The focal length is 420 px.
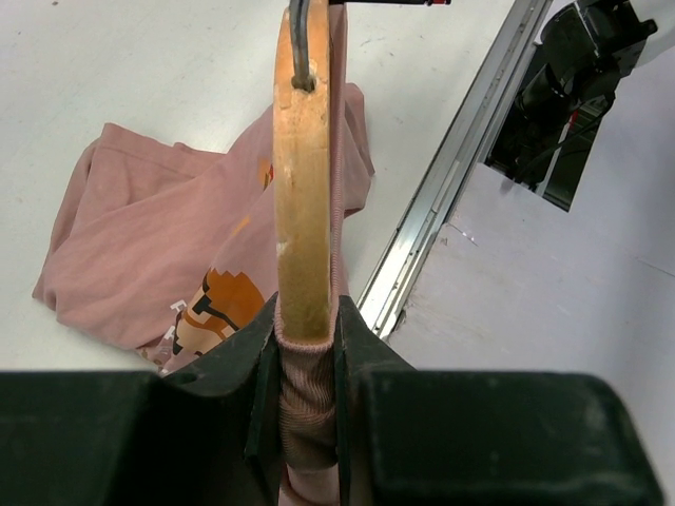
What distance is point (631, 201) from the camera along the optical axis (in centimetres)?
49.9

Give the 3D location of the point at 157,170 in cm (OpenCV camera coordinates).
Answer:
(-17.3, -8.7, 41.5)

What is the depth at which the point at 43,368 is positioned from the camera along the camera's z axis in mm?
375

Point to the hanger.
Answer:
[303,190]

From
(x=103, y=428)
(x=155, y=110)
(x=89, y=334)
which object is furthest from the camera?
(x=155, y=110)

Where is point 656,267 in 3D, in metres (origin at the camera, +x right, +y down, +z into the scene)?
(0.382, 0.012, 0.478)

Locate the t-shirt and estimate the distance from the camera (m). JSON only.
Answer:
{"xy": [159, 242], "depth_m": 0.381}

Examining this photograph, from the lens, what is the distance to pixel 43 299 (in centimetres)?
36.5

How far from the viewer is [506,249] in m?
0.459

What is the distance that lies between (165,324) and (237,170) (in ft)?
0.535

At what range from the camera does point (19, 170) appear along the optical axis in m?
0.425

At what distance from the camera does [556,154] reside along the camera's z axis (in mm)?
504

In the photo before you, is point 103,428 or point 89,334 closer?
point 103,428

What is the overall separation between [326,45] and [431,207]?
39.3 centimetres

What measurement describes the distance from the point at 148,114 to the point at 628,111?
0.600 m

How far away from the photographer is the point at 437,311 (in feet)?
1.409

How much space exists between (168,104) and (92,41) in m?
0.124

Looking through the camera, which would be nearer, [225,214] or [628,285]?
[225,214]

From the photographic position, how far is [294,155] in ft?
0.288
